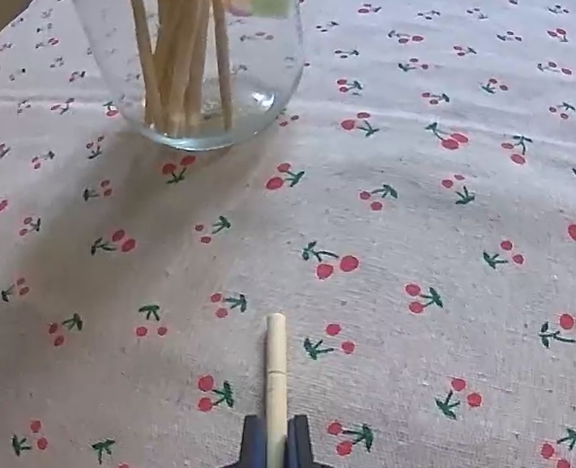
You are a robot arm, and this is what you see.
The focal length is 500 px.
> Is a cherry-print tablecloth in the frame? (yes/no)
Yes.
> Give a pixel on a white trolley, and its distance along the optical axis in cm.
I can't see the white trolley here.
